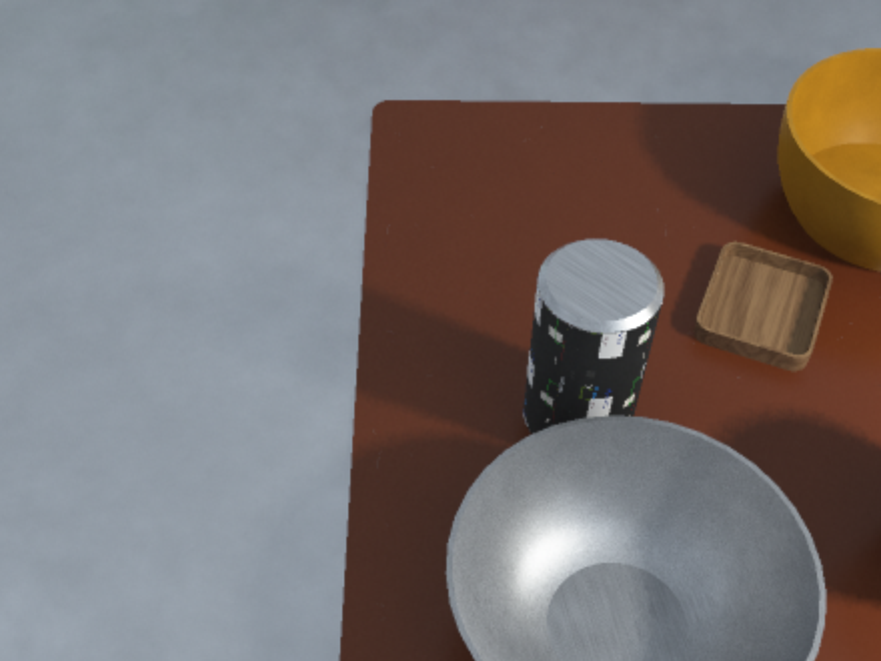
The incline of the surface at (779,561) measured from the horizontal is 65°.
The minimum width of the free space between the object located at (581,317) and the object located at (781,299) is 6.9 centimeters.
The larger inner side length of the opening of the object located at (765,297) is 8.1 centimeters.
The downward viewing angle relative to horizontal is 50°.
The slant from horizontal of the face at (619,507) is 47°.
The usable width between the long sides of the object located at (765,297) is 7.0 centimeters.
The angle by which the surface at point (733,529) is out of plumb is 33°.
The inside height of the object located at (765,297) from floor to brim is 1.1 centimeters.
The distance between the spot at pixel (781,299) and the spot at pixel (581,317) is 23.0 centimeters.
